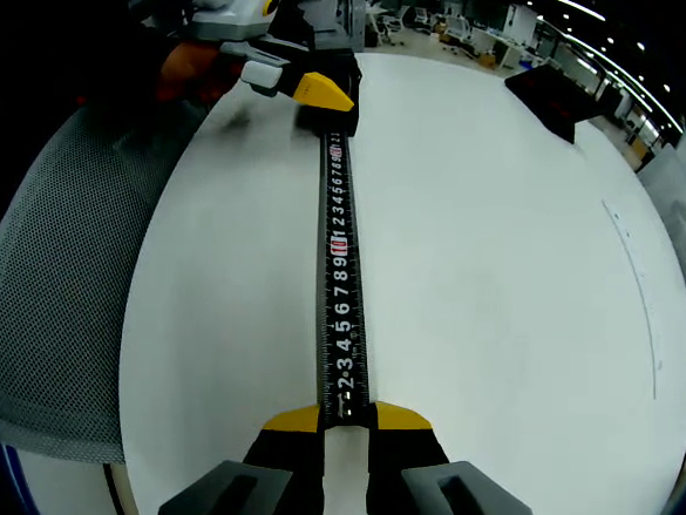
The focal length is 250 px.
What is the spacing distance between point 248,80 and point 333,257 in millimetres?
172

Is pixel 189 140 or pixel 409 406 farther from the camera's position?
pixel 189 140

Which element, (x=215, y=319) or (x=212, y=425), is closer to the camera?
(x=212, y=425)

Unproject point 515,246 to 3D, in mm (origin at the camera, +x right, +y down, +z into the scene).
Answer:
(136, -12, 162)

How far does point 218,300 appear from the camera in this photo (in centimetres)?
14.8

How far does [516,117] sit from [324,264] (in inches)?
15.11

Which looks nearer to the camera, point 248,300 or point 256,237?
point 248,300

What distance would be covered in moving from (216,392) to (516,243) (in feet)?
0.785

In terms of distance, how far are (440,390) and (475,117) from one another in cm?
31.5

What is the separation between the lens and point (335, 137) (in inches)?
8.19

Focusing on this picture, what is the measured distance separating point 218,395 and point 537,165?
37.7 centimetres

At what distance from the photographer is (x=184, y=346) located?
13.2 centimetres

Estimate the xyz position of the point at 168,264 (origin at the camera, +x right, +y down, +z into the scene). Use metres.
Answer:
(-0.139, 0.002, 0.162)

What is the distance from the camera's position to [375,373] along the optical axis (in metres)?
0.125

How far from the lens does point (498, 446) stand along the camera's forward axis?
0.317 feet

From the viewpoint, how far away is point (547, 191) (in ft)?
0.641

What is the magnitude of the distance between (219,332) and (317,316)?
64 mm

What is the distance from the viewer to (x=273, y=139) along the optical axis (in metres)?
0.231

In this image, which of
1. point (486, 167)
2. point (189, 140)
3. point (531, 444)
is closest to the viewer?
point (531, 444)

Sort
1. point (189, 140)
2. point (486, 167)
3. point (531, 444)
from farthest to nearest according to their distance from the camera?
point (189, 140), point (486, 167), point (531, 444)

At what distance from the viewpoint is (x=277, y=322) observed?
141mm

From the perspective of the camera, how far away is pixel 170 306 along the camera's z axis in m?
0.146

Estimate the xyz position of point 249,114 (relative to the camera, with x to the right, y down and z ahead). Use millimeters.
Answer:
(-121, -190, 270)
